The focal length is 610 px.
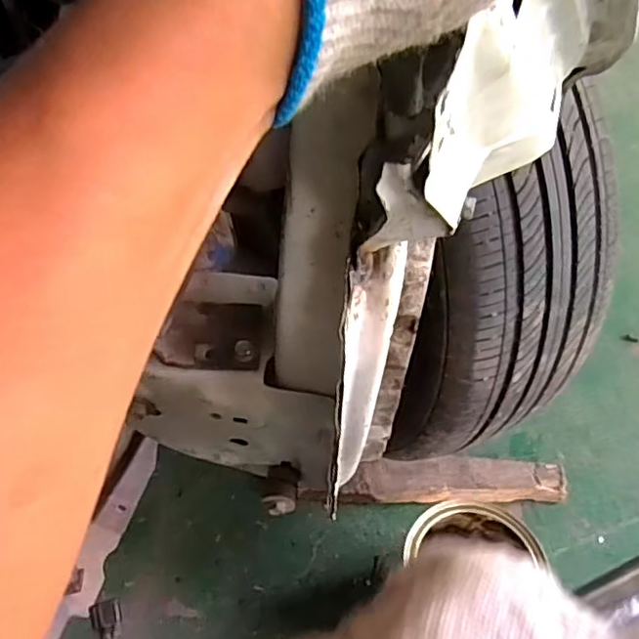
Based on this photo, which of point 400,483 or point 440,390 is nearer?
point 440,390

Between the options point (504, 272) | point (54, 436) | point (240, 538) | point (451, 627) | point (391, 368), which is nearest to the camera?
point (54, 436)

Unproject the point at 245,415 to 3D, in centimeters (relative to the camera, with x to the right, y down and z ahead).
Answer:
(-4.4, 5.7, 36.3)

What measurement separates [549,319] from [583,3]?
37.9 centimetres

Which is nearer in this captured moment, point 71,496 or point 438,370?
point 71,496

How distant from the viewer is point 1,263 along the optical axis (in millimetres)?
92

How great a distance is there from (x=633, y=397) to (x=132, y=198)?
1.12 metres

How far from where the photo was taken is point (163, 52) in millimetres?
104

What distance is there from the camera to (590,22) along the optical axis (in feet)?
0.86

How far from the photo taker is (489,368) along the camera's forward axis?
586mm

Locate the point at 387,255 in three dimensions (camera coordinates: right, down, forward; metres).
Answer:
(0.035, -0.033, 0.318)

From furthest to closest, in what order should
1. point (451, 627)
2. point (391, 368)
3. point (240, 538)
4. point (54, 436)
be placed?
point (240, 538)
point (391, 368)
point (451, 627)
point (54, 436)

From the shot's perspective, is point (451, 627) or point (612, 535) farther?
point (612, 535)

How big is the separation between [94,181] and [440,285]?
0.48 m

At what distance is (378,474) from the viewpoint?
0.89 m

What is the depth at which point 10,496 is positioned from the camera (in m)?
0.10

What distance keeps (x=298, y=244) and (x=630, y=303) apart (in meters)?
1.04

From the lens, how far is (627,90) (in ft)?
5.70

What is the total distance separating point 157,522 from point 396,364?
0.61 m

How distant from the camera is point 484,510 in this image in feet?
2.38

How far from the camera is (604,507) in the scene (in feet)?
2.95

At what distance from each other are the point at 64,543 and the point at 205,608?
775 millimetres

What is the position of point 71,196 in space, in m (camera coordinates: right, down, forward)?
(-0.039, -0.019, 0.097)
